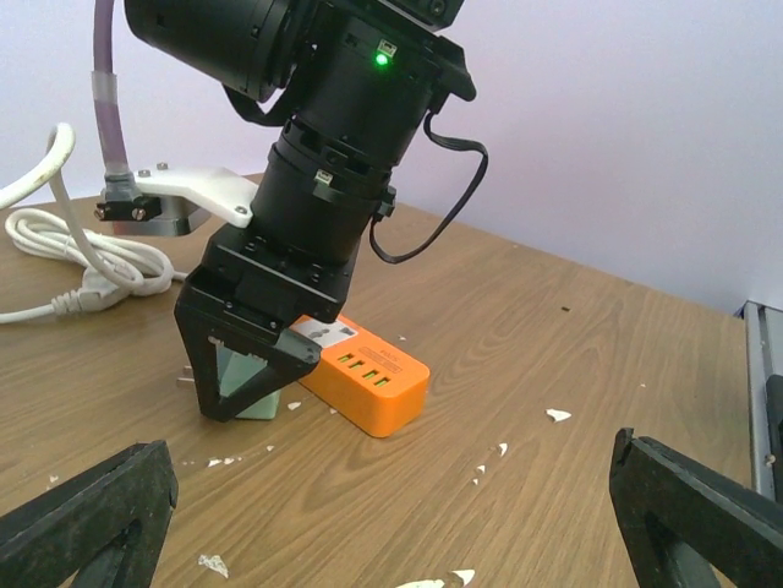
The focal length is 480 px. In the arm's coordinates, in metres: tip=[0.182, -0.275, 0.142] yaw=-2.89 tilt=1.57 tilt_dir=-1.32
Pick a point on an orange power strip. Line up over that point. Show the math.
Orange power strip: pixel (365, 379)
Where the gripper would land: below the picture
Error right in the picture ≈ -0.001 m
Error up in the picture ≈ 0.170 m
Picture right, in the arm's axes = (cos(yaw), sin(yaw)) = (cos(-2.89), sin(-2.89)) = (-0.969, -0.249)
Picture up, in the arm's axes = (-sin(yaw), cos(yaw)) = (0.249, -0.969)
Move = error right * picture right + error up * picture up = -0.001 * (-0.969, -0.249) + 0.170 * (0.249, -0.969) = (0.043, -0.164) m
New position = tip + move = (0.182, -0.275) + (0.043, -0.164) = (0.225, -0.439) m
Distance to move = sqrt(0.043^2 + (-0.164)^2) = 0.170 m
Lined up to begin with (within 0.02 m)? 0.170 >= 0.02, so no
